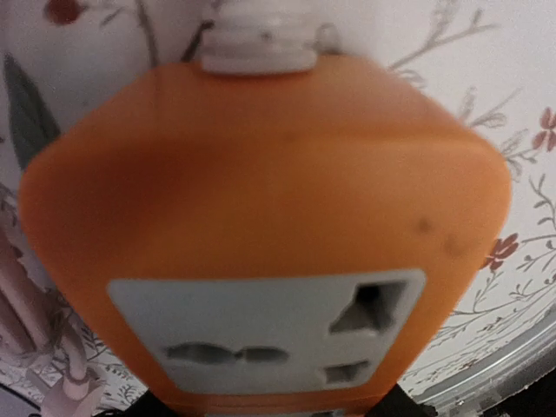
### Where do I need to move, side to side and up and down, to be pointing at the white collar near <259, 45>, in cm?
left by 0.3 cm and up by 9.1 cm

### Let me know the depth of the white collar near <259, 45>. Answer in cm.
3.8 cm

